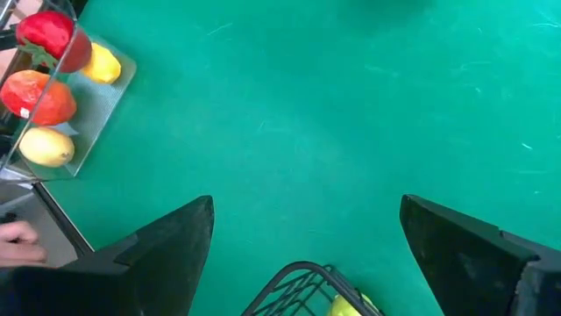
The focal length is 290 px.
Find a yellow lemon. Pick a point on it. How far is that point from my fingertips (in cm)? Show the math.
Where the fingertips would meet: at (312, 207), depth ≈ 10.9 cm
Yellow lemon: at (46, 145), depth ≈ 40.9 cm
Forward = object depth − fingertip depth = 40.9 − 10.9 = 30.0 cm
Right of the fingertips ≈ -35.8 cm
Down from the fingertips ≈ -3.9 cm
Distance = √(forward² + right² + down²) = √(30.0² + (-35.8)² + (-3.9)²) = 46.9 cm
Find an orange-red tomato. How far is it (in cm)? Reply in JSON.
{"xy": [26, 82], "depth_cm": 38.9}
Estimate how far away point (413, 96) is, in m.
0.29
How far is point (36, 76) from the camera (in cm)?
39.1
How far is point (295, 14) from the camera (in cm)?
34.5
